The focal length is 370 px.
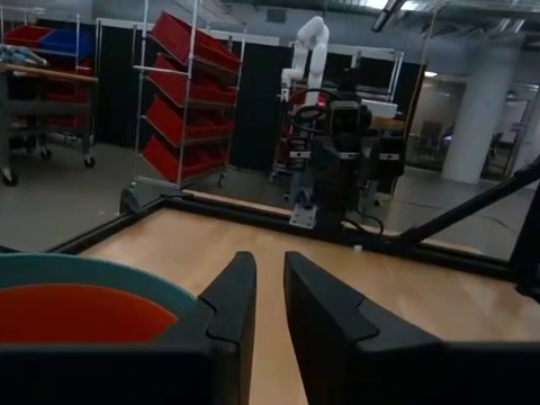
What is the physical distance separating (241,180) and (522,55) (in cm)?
418.2

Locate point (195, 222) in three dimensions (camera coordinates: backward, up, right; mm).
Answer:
(-752, -41, -157)

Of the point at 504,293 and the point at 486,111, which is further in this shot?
the point at 486,111

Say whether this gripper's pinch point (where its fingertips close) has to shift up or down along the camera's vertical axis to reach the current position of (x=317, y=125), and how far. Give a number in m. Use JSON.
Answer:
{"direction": "up", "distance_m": 0.156}

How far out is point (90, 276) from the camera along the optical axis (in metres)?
0.206

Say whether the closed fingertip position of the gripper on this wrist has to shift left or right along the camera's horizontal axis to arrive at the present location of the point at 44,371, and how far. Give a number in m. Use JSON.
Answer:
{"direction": "left", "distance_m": 0.023}

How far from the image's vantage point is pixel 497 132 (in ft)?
17.587

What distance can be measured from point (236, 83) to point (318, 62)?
5.355ft

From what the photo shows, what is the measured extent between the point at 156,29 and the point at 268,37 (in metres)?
2.124

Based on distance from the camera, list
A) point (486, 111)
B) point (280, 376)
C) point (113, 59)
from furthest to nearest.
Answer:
point (486, 111) > point (113, 59) > point (280, 376)

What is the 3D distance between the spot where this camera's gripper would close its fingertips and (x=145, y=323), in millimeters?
125

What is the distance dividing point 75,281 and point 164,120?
317.4 cm

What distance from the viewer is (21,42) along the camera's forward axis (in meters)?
4.537

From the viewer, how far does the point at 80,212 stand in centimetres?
276.4

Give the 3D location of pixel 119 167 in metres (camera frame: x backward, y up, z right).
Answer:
(-4.316, 0.434, -1.838)

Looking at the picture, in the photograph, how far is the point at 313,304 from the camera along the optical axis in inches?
3.08

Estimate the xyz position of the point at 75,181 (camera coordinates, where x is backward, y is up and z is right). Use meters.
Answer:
(-3.486, 0.209, -1.942)

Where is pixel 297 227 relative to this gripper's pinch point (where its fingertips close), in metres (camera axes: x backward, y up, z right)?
(-0.667, -0.033, 0.056)

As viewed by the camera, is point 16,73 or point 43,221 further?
point 16,73

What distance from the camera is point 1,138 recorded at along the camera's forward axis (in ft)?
9.977

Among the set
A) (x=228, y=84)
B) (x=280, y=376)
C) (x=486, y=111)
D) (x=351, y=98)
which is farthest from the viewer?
(x=486, y=111)

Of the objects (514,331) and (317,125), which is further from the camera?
(317,125)

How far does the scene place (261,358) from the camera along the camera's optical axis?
38.2cm

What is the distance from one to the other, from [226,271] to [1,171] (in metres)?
3.872

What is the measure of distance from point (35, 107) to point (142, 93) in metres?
1.030

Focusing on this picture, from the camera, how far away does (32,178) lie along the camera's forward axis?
337.0cm

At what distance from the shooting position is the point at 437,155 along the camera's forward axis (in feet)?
18.086
